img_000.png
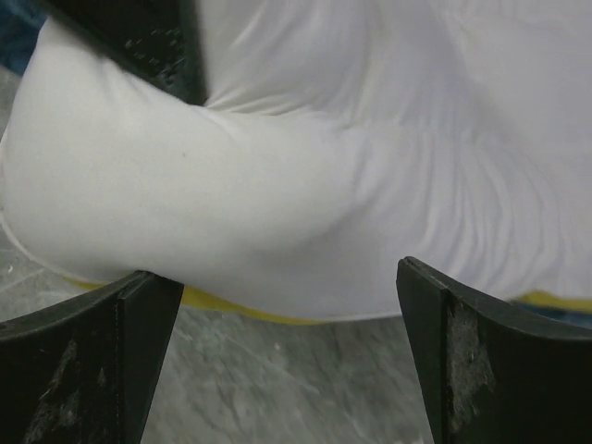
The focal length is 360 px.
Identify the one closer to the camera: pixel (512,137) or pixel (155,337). pixel (155,337)
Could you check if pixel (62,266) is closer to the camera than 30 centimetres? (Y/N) Y
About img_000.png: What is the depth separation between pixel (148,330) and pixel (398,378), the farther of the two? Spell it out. seventeen centimetres
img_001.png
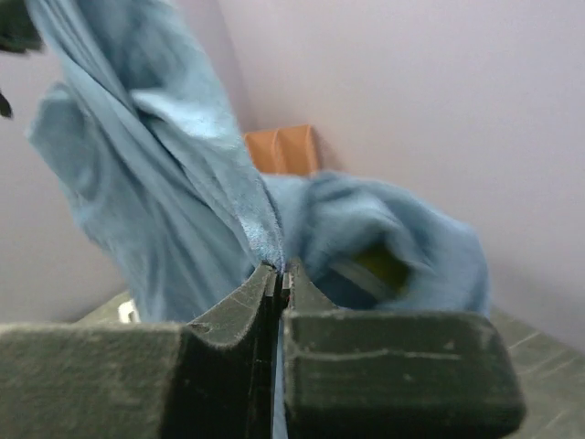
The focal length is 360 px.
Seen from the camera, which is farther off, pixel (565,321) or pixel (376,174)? pixel (376,174)
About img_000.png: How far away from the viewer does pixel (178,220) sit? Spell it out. twelve centimetres
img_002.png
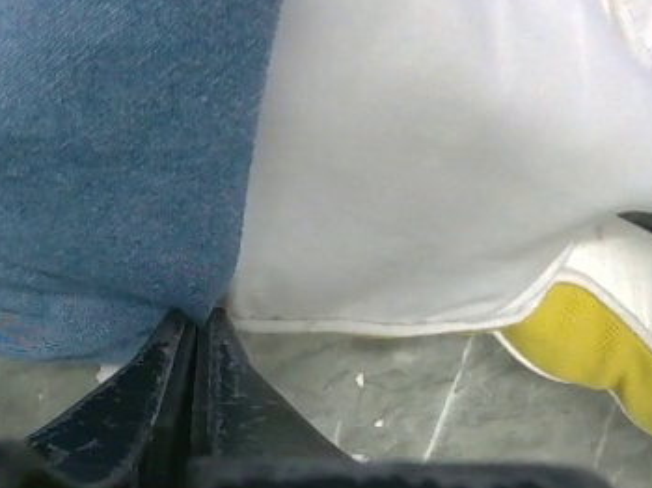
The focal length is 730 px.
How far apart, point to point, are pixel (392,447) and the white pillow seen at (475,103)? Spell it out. fifteen centimetres
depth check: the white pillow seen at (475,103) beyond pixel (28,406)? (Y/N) N
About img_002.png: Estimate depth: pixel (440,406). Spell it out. twenty-six centimetres
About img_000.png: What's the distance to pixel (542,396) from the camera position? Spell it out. six centimetres
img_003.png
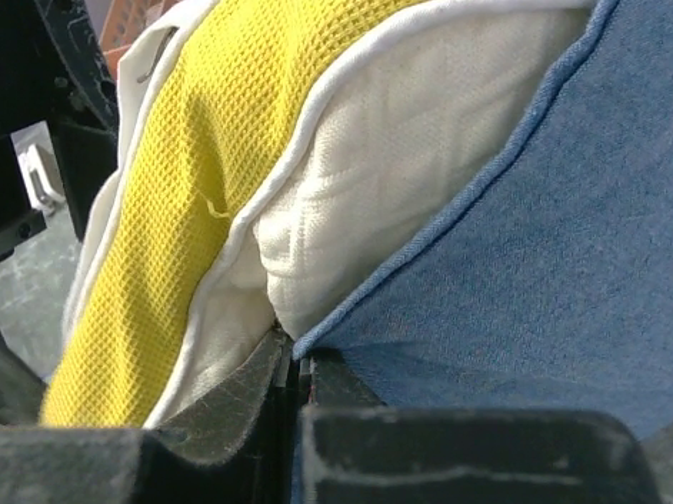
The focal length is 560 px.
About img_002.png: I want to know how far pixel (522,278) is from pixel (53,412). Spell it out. thirteen centimetres
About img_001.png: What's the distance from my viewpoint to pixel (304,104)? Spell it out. eighty-four centimetres
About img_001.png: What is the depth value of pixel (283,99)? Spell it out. eighty-nine centimetres
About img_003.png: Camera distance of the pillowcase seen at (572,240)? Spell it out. thirteen centimetres
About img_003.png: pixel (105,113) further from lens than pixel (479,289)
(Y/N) Y
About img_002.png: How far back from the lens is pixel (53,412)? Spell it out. twenty centimetres
